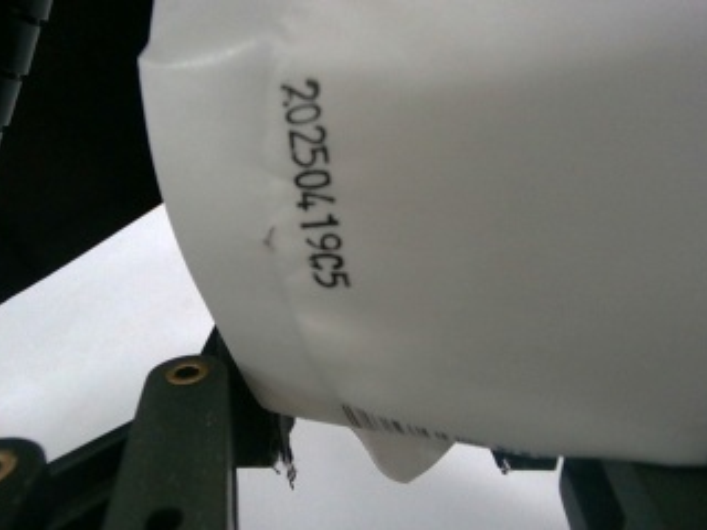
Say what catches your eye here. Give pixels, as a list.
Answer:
- white film (553,221)

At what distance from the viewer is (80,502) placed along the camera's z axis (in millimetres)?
65

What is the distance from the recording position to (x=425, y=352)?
0.208ft

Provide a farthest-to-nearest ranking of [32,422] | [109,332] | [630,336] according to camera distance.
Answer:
[109,332]
[32,422]
[630,336]

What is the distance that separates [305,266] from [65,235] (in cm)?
77.7

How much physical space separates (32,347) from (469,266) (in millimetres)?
345

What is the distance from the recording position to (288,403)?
0.250 ft

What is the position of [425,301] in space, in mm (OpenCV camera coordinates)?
(9, 5, 61)

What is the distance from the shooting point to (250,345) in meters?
0.07

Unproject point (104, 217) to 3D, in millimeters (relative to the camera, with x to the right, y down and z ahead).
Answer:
(-386, -74, 728)

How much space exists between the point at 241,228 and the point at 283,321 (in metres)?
0.01

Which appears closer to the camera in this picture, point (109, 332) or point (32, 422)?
point (32, 422)

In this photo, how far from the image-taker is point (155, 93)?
62 millimetres

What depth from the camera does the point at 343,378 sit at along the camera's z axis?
2.67 inches

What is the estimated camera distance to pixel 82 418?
24.9 centimetres

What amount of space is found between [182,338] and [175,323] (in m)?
0.02

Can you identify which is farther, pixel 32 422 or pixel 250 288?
pixel 32 422

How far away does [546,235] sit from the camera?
5.3 cm
